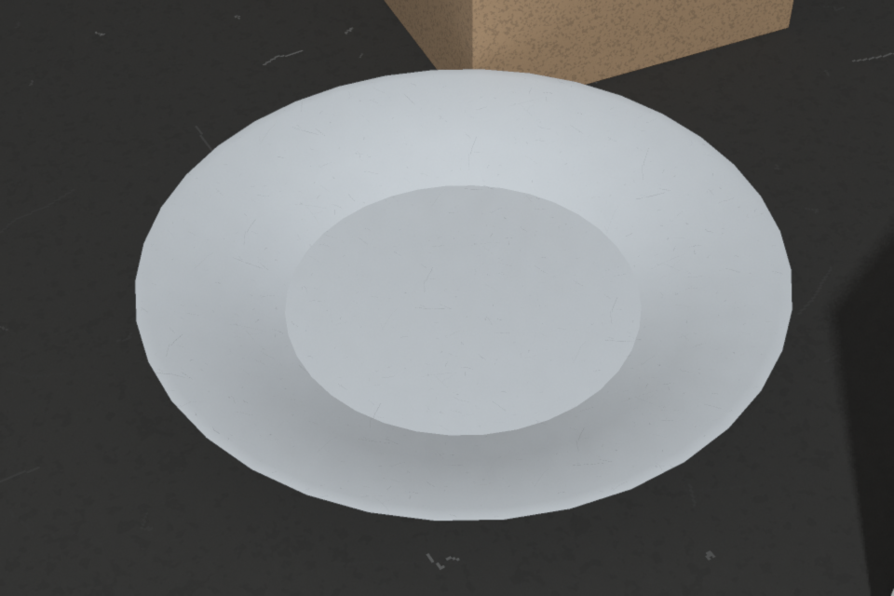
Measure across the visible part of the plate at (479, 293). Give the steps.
Physical span ≈ 16.3 cm
Opposite edges: (136, 301), (791, 287)
Span in the image = √((791 − 136)² + (301 − 287)²) = 655 px
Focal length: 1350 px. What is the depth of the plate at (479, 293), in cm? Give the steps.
Depth = focal length × physical span ÷ span in the image = 1350 × 16.3 ÷ 655 = 33.6 cm
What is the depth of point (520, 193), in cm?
38.8
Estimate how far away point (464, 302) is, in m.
0.357
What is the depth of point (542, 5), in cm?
40.3
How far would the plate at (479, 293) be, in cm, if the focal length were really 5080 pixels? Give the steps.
Depth = focal length × physical span ÷ span in the image = 5080 × 16.3 ÷ 655 = 126.4 cm
